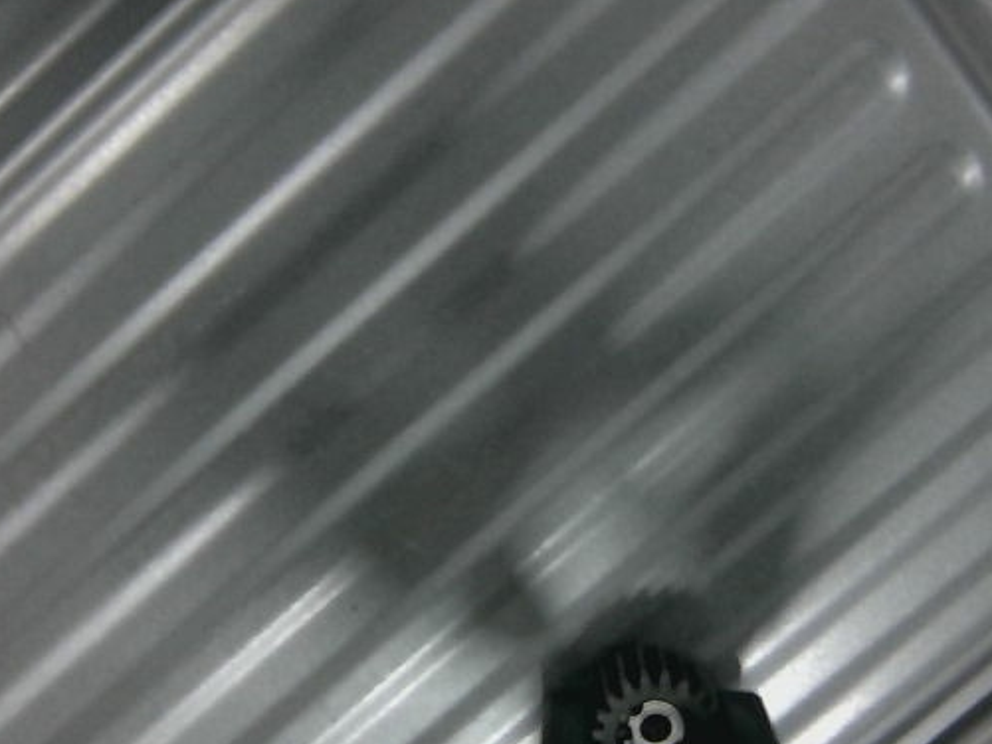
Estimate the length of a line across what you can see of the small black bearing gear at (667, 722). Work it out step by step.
Real size ≈ 1.8 cm
Edge pixels: (596, 716), (708, 726)
Size in the image = √((708 − 596)² + (726 − 716)²) = 112 px
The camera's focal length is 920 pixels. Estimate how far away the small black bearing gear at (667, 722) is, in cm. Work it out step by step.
Depth = focal length × real size ÷ size in the image = 920 × 1.8 ÷ 112 = 14.8 cm
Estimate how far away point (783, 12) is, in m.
0.136
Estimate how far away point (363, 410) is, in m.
0.142
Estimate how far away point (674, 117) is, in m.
0.138
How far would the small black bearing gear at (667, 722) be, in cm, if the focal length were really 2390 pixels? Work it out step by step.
Depth = focal length × real size ÷ size in the image = 2390 × 1.8 ÷ 112 = 38.4 cm
